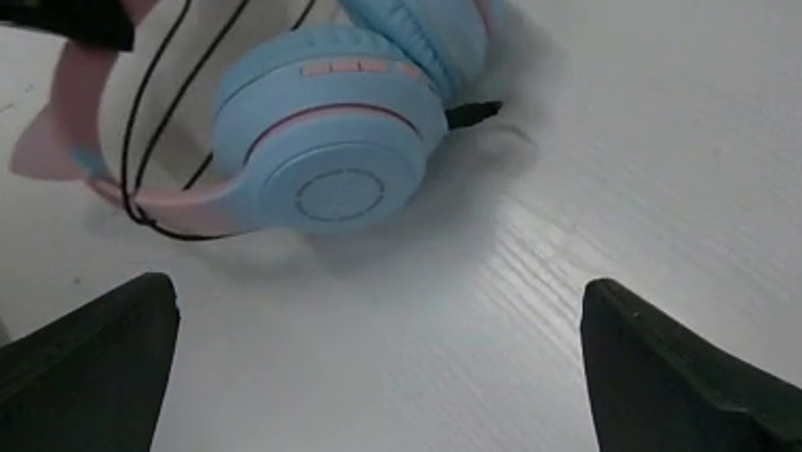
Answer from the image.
Q: Please say whether the pink cat ear at <43, 157> lies to the right of the robot's hand. (Y/N)
A: N
Q: how far do I still have to push forward to be even with the pink cat ear at <43, 157>
Roughly is fine. Don't use digits.
A: one hundred seventy-two millimetres
Q: If you want to line up with the blue ear cup at <330, 121>, is it a left or a right move?
A: left
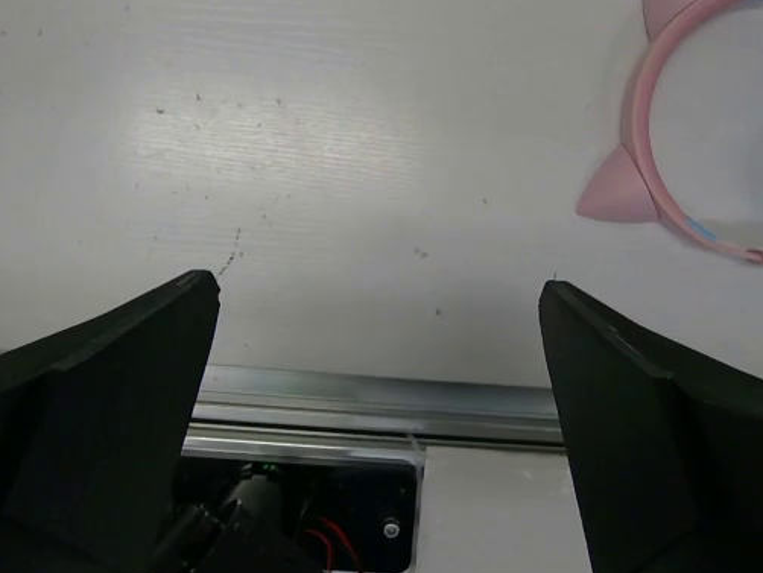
Q: Please say whether the pink headband lies to the right of the robot's hand. (Y/N)
A: Y
Q: how far do I still have to push forward to be even with the pink headband
Roughly is fine. Don't use digits.
A: one hundred eighty-one millimetres
